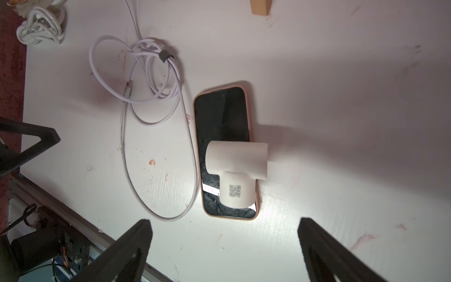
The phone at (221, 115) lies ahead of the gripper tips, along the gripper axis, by 0.127 m.
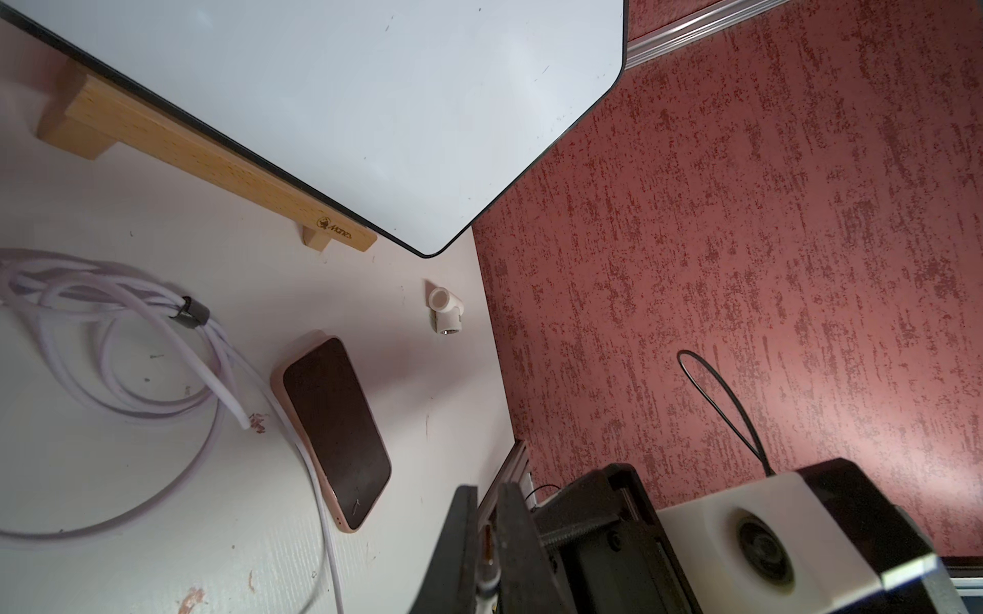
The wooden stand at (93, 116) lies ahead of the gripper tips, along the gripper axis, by 0.109 m.
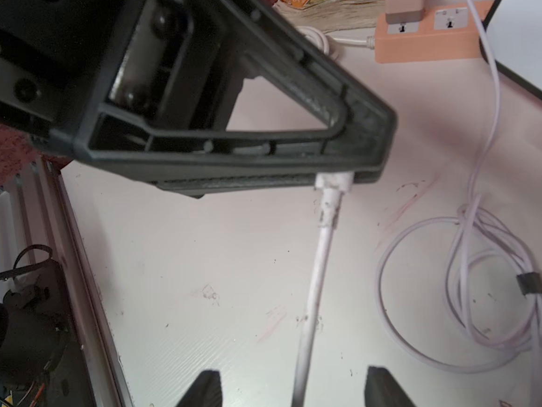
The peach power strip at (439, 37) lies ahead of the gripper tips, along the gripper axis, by 0.333 m.
